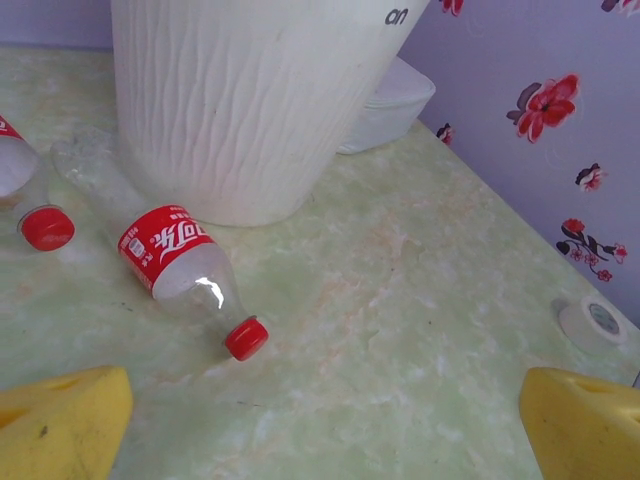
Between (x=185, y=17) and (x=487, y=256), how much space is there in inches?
18.23

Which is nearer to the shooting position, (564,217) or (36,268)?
(36,268)

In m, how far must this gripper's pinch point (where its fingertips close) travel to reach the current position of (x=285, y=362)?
0.24

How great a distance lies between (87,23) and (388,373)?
0.56m

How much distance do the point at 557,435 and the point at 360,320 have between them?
1.005ft

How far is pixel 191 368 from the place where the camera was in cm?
29.4

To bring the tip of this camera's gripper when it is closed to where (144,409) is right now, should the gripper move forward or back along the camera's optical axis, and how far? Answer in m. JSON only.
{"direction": "forward", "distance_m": 0.169}

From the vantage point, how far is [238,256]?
37.8 centimetres

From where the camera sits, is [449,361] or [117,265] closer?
[117,265]

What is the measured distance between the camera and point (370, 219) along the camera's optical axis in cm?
49.4

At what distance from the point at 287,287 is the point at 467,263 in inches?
10.38

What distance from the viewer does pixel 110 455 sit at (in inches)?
3.45

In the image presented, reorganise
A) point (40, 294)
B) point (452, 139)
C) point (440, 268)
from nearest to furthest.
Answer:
point (40, 294)
point (440, 268)
point (452, 139)

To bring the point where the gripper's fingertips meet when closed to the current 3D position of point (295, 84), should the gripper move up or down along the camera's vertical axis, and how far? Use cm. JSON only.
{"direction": "up", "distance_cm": 14.1}

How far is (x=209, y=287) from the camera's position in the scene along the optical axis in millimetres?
292

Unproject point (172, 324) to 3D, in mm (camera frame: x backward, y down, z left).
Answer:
(-310, 67, 117)

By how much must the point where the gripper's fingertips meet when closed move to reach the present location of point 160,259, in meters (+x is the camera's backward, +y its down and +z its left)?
(-0.188, -0.015, 0.117)

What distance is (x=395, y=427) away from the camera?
0.33m

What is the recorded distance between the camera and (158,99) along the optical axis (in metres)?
0.29

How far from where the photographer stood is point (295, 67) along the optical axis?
0.889 ft

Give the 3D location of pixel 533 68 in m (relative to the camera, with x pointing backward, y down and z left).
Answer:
(-0.653, -0.287, -0.358)

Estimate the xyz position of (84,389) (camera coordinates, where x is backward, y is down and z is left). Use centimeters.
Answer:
(-7.8, 3.0, 4.7)

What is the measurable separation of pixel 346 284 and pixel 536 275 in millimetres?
319

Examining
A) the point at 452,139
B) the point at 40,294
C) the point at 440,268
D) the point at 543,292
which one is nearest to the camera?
the point at 40,294

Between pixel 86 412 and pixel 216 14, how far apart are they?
0.796ft

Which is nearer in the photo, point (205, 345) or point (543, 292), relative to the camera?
point (205, 345)

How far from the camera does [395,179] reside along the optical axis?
580mm
